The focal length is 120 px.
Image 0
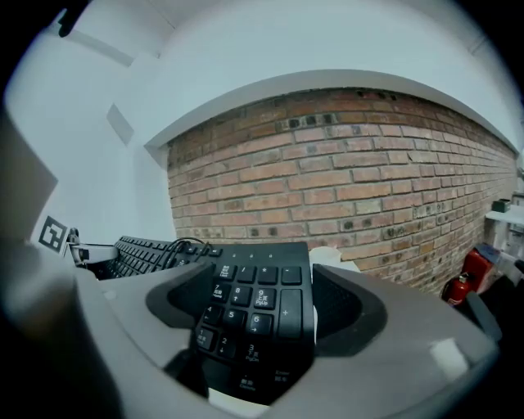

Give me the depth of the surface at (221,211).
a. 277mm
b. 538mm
b. 538mm
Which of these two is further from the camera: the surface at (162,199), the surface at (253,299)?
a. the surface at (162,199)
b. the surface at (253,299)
a. the surface at (162,199)
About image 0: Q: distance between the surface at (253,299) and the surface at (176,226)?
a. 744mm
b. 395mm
a. 744mm
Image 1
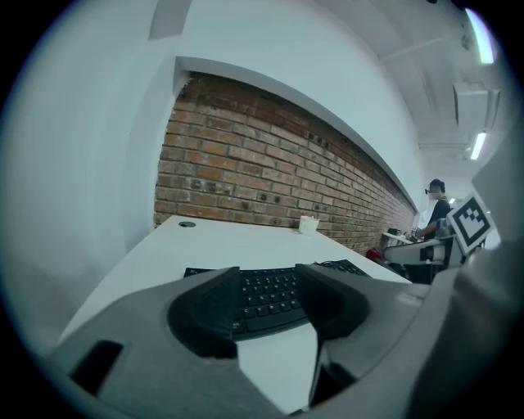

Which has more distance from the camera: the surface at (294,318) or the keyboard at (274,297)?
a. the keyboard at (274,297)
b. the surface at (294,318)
a. the keyboard at (274,297)
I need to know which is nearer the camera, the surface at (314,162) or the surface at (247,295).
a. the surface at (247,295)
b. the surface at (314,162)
a. the surface at (247,295)
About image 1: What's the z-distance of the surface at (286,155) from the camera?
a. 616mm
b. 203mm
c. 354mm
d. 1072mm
a. 616mm
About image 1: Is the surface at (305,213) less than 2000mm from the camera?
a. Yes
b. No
a. Yes
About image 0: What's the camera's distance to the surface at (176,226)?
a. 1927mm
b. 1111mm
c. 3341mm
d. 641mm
d. 641mm
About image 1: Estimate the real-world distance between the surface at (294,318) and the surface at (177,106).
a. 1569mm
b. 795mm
b. 795mm
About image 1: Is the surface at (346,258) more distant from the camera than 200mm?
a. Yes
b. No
a. Yes
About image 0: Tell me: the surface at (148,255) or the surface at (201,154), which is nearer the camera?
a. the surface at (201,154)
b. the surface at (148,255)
b. the surface at (148,255)
